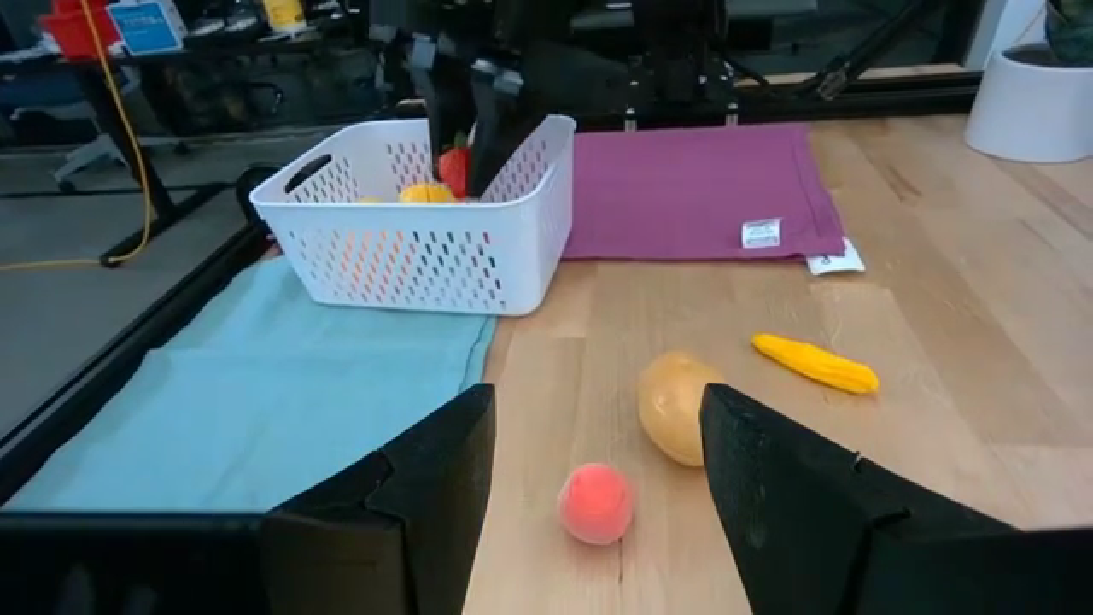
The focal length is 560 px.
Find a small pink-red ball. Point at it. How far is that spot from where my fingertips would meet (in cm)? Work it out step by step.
Where the fingertips would meet: pixel (602, 410), depth ~ 11.0 cm
Small pink-red ball: pixel (596, 503), depth ~ 21.7 cm
Forward = object depth - fingertip depth = 21.7 - 11.0 = 10.7 cm
Right of the fingertips ~ 0.8 cm
Down from the fingertips ~ 5.5 cm
Distance = sqrt(forward**2 + right**2 + down**2) = sqrt(10.7**2 + 0.8**2 + 5.5**2) = 12.1 cm
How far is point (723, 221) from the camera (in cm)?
42.0
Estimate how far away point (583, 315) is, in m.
0.352
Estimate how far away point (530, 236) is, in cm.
31.0
